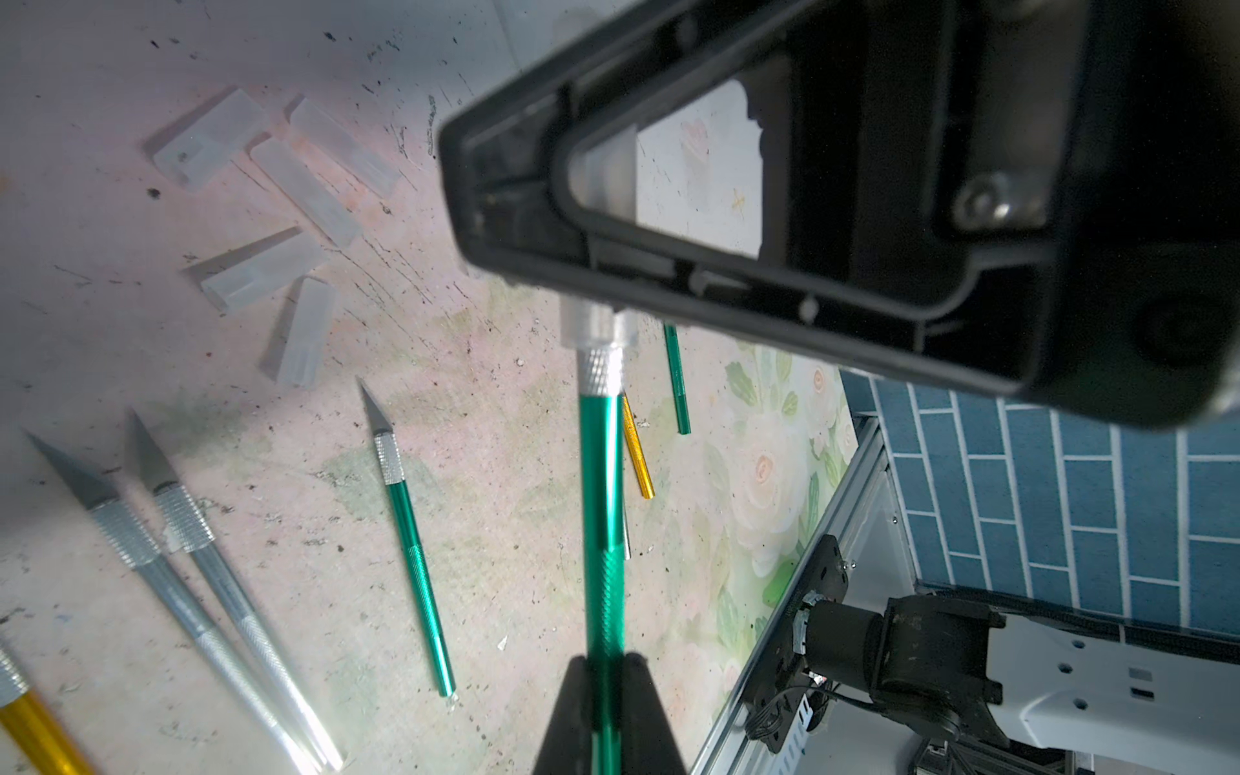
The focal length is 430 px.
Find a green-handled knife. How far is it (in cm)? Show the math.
Pixel: (385, 440)
Endpoints: (374, 399), (448, 697)
Size in the image = sqrt((448 - 374)^2 + (697 - 399)^2) = 307 px
Physical size ≈ 12.8 cm
Depth = focal length * physical size / size in the image = 430 * 12.8 / 307 = 17.9 cm
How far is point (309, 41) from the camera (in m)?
0.174
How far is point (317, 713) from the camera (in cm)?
16.7
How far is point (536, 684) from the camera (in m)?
0.231
